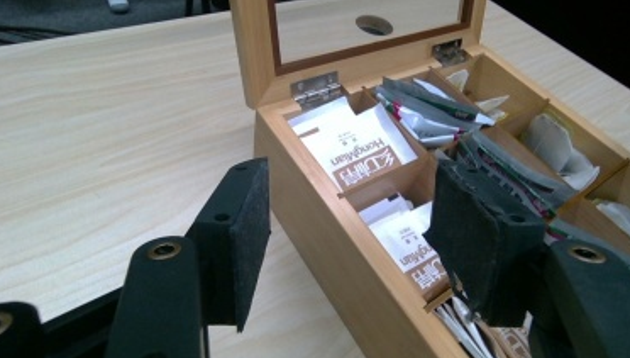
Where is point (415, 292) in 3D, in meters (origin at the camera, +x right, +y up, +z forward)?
(0.046, -0.052, 0.170)

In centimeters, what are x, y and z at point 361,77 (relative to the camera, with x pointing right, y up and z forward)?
(3.4, 7.4, 26.7)

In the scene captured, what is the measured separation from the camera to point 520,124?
28.0cm

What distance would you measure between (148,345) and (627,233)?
27.9cm

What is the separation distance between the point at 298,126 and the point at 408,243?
0.325 ft

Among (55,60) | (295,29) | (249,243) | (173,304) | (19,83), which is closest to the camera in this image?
(173,304)

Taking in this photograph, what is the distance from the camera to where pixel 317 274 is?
9.38 inches

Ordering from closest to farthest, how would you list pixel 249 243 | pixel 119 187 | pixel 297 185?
pixel 249 243, pixel 297 185, pixel 119 187

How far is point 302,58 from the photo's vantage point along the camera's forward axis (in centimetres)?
24.4

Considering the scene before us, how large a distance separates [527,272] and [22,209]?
0.29m

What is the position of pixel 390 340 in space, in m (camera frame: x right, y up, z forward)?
(0.038, -0.081, 0.185)

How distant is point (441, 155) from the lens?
8.75 inches

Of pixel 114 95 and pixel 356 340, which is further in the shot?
pixel 114 95

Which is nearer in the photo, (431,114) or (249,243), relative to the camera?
(249,243)

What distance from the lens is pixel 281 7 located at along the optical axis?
0.23 metres

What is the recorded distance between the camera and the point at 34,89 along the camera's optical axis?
0.31m

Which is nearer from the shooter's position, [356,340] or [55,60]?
[356,340]

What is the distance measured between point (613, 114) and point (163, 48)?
0.51m

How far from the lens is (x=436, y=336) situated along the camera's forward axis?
0.16m

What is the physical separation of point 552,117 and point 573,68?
261 millimetres

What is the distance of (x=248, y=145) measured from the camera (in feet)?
1.01

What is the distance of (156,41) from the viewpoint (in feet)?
1.24

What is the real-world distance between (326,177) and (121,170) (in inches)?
6.55
